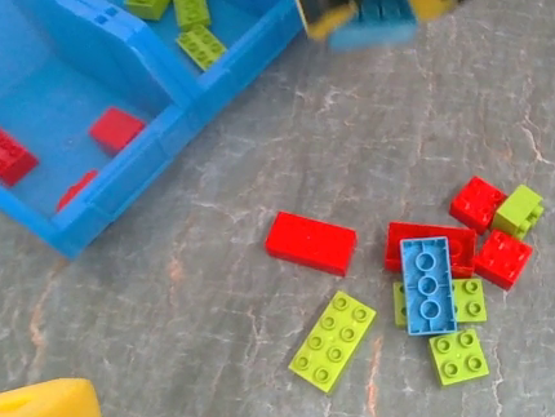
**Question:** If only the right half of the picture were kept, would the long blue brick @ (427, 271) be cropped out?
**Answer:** no

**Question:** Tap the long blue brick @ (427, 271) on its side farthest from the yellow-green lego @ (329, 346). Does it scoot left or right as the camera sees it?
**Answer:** left

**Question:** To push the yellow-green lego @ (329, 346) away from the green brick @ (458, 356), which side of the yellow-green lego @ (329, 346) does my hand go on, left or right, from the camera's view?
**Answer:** right

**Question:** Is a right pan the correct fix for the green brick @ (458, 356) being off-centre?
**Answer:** yes

